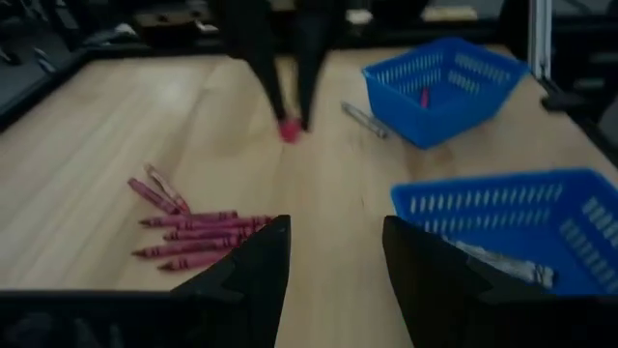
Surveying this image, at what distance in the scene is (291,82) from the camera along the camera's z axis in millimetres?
445

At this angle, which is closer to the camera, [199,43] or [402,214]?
[402,214]

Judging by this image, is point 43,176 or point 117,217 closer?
point 117,217

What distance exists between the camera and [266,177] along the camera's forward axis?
32.3cm

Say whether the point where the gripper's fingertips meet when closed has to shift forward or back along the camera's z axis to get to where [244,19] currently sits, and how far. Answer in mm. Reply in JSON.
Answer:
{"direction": "forward", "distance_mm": 47}

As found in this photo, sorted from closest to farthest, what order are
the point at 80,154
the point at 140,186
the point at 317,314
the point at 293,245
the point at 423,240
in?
1. the point at 423,240
2. the point at 317,314
3. the point at 293,245
4. the point at 140,186
5. the point at 80,154

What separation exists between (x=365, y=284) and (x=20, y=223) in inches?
12.96

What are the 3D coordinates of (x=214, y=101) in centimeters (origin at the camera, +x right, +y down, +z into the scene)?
(-13.4, -10.4, 43.6)

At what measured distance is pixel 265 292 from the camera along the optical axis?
6.9 centimetres

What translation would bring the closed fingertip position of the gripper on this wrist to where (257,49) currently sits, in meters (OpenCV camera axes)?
(-0.037, -0.083, 0.048)

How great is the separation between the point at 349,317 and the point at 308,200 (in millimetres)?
114

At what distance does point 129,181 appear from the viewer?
1.078 feet

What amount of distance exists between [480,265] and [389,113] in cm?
29.7

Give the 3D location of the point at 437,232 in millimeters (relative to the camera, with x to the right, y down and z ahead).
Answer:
(103, 45, 252)

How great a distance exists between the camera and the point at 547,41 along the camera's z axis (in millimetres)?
429

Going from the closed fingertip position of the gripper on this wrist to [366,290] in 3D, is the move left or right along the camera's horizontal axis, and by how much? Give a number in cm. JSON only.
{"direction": "right", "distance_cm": 3.1}

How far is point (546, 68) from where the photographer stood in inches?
16.95

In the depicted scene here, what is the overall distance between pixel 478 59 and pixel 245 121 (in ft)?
0.973

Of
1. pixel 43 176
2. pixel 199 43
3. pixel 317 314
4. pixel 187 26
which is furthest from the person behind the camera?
pixel 199 43

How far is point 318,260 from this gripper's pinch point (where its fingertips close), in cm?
15.0

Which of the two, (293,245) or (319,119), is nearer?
(293,245)

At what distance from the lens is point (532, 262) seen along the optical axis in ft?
0.770

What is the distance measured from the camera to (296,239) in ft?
0.877

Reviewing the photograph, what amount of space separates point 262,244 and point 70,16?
3102 mm

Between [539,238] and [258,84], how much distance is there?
0.387 metres

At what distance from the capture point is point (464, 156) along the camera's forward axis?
12.85 inches

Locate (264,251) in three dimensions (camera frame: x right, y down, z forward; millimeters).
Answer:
(-11, 18, 76)
